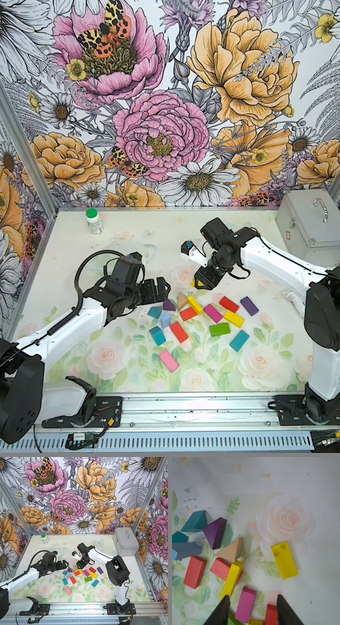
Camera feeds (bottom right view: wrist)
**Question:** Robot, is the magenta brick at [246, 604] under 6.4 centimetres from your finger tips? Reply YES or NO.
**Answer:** NO

